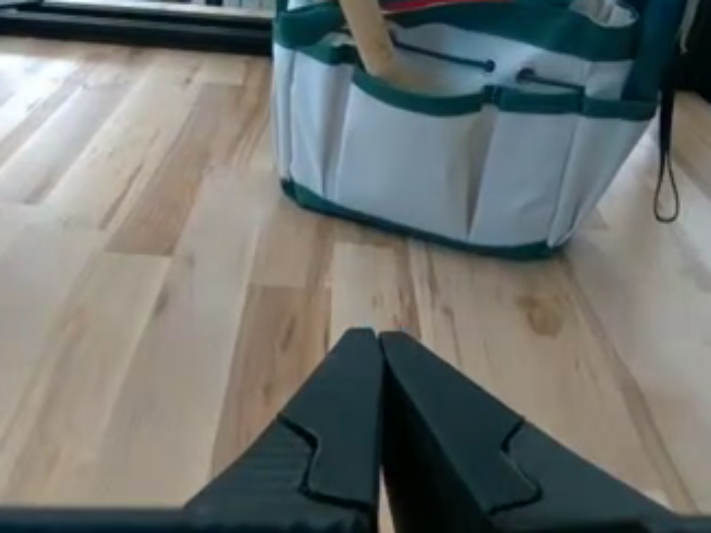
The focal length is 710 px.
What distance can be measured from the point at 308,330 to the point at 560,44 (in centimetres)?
18.3

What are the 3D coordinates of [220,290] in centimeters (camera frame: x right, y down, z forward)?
(-7.0, 1.2, 36.2)

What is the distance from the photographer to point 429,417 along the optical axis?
7.7 cm

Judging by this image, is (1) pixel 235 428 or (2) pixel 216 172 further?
(2) pixel 216 172

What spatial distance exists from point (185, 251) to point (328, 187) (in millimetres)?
94

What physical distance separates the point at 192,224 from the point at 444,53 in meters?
0.172

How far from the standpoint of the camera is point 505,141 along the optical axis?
37.4 centimetres

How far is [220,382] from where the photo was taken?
30.7 centimetres

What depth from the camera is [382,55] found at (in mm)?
364

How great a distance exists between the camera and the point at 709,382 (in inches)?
13.22

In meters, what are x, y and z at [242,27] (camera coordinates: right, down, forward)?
(-0.117, -0.245, 0.715)

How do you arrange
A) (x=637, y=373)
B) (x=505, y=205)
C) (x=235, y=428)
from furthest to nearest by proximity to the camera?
(x=505, y=205), (x=637, y=373), (x=235, y=428)

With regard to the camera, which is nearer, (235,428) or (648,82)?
(235,428)

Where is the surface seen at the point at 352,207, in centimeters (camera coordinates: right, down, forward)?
(-0.3, -3.5, 42.4)

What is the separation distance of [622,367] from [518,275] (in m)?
0.079

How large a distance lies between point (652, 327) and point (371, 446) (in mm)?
332

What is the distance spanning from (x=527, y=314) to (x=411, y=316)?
0.198 ft

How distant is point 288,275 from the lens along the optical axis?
37.8cm

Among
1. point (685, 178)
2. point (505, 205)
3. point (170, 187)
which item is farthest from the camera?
point (685, 178)

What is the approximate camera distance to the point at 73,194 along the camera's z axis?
1.407ft

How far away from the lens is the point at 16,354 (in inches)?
12.19

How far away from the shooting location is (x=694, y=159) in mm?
556

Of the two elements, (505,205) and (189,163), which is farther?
(189,163)
